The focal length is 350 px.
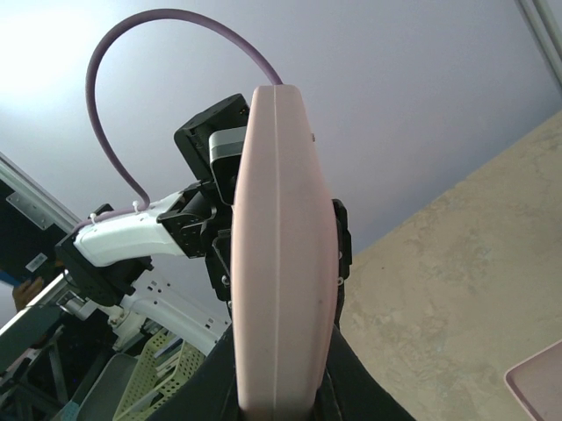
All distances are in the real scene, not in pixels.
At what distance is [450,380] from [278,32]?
2.107 ft

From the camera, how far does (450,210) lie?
2.228 feet

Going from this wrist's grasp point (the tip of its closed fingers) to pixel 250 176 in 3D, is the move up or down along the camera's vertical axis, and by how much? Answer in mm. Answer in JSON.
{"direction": "up", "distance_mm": 39}

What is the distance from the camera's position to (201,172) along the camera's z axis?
0.309 meters

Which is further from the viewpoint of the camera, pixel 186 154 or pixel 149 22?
pixel 149 22

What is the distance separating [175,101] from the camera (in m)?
0.700

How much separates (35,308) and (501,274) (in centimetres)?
98.6

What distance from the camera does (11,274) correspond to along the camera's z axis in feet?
2.609

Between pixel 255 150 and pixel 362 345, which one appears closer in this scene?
pixel 255 150

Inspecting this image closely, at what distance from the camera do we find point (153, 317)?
50.6cm

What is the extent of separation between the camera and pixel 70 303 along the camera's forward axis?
2.896 feet

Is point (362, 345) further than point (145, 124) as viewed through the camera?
No

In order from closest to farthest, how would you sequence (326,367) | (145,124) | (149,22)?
1. (326,367)
2. (149,22)
3. (145,124)

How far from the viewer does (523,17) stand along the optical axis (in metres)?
0.651

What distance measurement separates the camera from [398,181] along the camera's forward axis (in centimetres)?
77.6

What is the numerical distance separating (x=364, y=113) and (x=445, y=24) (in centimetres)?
22.1

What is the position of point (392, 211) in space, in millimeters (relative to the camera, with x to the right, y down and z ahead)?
(259, 7, 803)

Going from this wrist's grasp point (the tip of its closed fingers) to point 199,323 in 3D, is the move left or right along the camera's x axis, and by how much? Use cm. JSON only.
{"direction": "left", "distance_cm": 12.4}

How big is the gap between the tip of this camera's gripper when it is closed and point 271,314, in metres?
0.048

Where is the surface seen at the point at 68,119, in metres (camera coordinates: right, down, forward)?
(-0.444, -0.186, 0.713)

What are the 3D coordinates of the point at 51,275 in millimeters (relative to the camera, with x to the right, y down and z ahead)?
(-577, 169, 855)

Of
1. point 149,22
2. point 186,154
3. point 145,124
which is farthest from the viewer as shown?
point 145,124

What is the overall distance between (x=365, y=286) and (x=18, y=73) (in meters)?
0.809

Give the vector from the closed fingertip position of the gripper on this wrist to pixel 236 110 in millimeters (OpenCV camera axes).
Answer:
(-36, -111, 179)

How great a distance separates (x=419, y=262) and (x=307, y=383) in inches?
25.02

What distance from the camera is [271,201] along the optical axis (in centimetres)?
5.5

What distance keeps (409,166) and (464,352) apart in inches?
16.73
